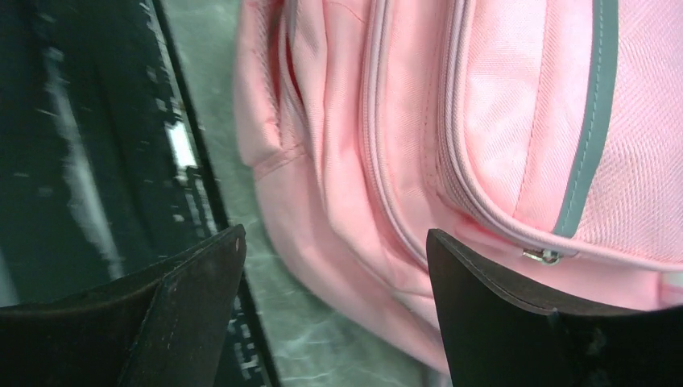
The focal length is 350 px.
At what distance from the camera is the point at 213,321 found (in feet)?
0.370

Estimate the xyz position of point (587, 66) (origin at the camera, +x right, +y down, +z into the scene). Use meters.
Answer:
(0.112, -0.058, 0.161)

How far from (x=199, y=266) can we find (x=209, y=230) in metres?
0.141

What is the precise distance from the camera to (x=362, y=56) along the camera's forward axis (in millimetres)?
175

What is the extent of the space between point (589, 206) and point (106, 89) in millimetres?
283

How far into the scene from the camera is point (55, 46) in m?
0.213

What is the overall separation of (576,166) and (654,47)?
7.4 cm

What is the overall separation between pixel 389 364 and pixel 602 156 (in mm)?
201

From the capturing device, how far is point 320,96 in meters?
0.166

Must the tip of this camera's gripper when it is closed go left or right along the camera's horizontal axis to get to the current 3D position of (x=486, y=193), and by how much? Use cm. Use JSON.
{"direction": "right", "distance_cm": 6.6}

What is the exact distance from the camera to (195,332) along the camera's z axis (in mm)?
100

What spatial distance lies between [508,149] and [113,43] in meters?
0.246

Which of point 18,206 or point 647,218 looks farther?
point 18,206

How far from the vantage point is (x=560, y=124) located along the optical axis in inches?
6.33

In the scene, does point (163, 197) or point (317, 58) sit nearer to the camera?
point (317, 58)

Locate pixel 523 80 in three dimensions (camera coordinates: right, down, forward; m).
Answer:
(0.082, -0.052, 0.161)

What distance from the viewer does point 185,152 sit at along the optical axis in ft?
0.767

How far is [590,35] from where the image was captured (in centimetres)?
16.3

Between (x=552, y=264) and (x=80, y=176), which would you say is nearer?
(x=552, y=264)

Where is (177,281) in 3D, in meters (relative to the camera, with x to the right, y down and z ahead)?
(-0.044, 0.023, 0.090)

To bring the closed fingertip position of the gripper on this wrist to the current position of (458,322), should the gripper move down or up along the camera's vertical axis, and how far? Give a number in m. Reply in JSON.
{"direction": "down", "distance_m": 0.020}

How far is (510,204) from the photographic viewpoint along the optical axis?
0.522 feet

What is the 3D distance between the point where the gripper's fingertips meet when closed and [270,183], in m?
0.059

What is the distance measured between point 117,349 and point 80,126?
205mm

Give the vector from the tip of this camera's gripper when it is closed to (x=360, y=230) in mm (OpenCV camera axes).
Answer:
(12, -1, 15)
